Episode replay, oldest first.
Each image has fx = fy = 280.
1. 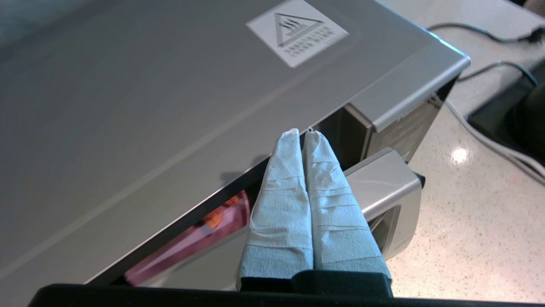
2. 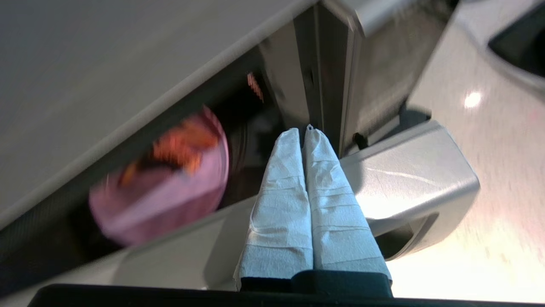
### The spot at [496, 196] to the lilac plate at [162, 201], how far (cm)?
42.3

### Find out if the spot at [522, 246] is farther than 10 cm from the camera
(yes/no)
yes

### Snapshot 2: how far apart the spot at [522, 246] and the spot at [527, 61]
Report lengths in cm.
24.0

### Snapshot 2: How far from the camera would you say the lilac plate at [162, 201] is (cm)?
35.3

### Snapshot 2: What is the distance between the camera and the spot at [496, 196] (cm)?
33.6

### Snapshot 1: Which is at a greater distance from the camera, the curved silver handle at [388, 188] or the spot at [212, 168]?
spot at [212, 168]

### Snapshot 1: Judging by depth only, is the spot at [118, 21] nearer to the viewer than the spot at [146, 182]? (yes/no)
no

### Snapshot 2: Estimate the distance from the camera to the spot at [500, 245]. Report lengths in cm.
32.4

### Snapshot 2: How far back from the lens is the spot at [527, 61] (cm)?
36.0

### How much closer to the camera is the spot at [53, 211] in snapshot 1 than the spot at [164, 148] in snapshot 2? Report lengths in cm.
16.2

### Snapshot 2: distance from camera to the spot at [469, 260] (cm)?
32.6

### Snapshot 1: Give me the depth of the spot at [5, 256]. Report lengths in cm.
18.0

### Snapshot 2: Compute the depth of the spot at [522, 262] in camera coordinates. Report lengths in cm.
31.7

